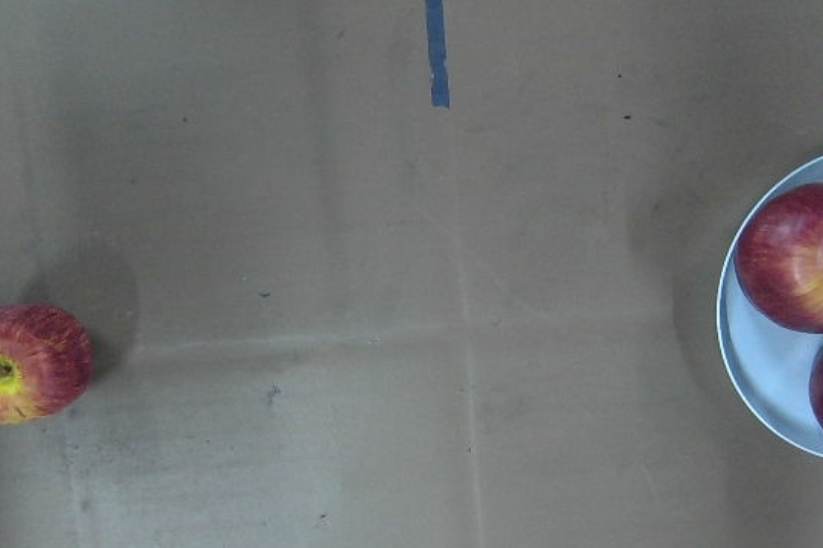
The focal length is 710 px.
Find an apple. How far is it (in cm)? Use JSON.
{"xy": [18, 360], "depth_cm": 36.9}
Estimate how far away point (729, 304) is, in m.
0.410
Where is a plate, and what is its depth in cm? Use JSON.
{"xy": [767, 357], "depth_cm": 41.5}
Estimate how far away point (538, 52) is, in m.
0.410
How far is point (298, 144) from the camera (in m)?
0.417
